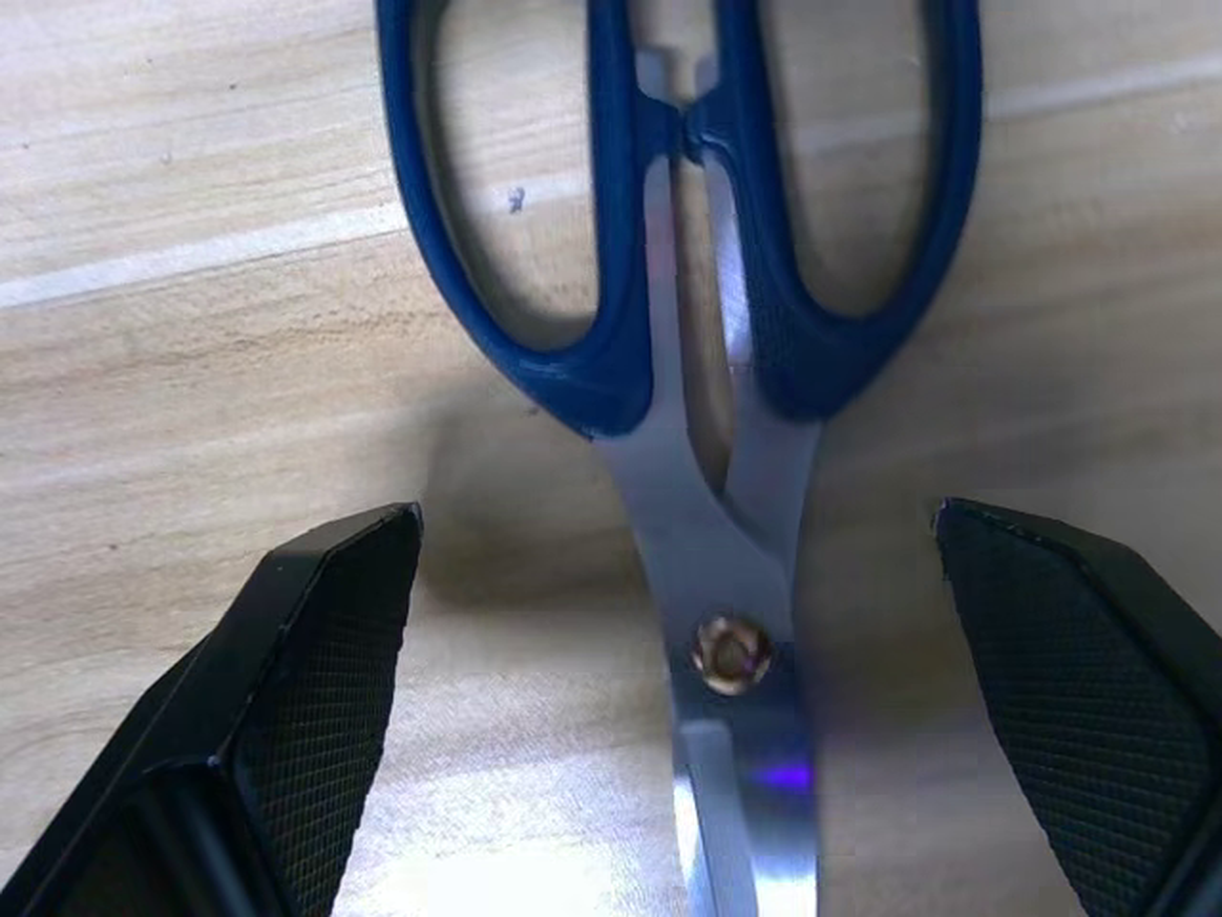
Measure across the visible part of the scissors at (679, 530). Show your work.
True span ≈ 10.8 cm
Edge pixels: (679, 111), (679, 858)
Span in pixels = 858 − 111 = 747 px
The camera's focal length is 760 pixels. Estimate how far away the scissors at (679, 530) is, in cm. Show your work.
Distance from the camera = focal length × true span ÷ span in pixels = 760 × 10.8 ÷ 747 = 11.0 cm
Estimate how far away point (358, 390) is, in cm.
11.3
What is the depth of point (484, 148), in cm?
11.7
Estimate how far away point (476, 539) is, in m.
0.11
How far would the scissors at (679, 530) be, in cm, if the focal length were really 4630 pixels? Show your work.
Distance from the camera = focal length × true span ÷ span in pixels = 4630 × 10.8 ÷ 747 = 66.9 cm
